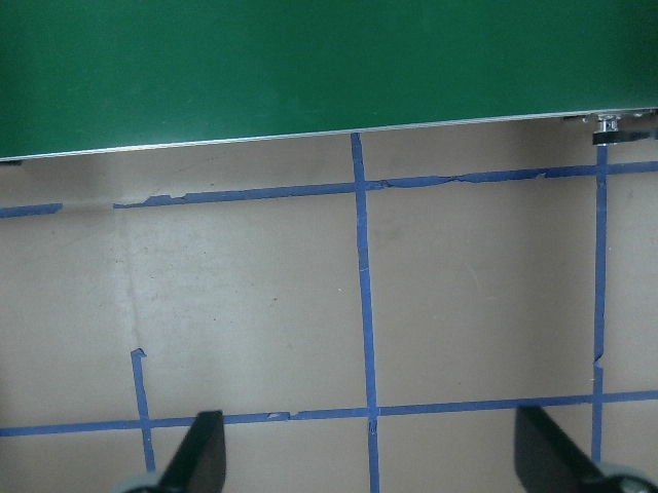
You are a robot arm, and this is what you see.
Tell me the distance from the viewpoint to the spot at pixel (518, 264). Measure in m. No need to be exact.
0.49 m
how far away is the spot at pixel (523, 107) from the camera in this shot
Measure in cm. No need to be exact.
39 cm
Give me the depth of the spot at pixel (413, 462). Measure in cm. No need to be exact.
52 cm
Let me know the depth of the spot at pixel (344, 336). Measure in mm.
501 mm
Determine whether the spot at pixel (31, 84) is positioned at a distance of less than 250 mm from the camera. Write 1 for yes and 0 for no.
0
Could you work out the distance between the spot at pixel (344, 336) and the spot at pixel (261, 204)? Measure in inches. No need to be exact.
6 in
